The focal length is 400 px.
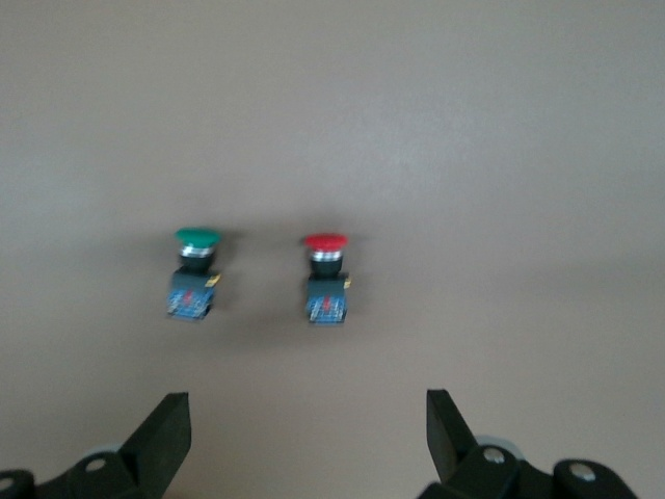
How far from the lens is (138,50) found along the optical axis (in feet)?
1.156

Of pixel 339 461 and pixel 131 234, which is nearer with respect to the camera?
pixel 131 234

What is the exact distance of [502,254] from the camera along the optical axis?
38.6 centimetres

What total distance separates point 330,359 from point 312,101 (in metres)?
0.246

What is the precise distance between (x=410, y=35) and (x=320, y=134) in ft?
0.384

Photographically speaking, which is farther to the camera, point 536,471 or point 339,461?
point 339,461

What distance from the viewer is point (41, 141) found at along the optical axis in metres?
0.363

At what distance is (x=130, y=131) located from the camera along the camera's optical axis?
0.363 m

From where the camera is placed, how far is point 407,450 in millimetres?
417

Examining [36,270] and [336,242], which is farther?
[36,270]

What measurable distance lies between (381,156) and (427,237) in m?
0.088

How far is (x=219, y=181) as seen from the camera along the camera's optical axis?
37.2cm

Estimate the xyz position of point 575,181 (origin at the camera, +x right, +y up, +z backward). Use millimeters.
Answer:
(226, 66, -376)

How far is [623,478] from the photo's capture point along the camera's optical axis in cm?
42.6

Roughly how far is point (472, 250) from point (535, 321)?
99mm

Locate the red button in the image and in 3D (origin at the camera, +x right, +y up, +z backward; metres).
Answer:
(327, 272), at (-0.007, -0.020, -0.366)

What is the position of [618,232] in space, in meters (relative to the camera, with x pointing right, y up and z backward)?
(0.274, 0.018, -0.384)

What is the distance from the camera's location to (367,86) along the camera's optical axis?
0.360m
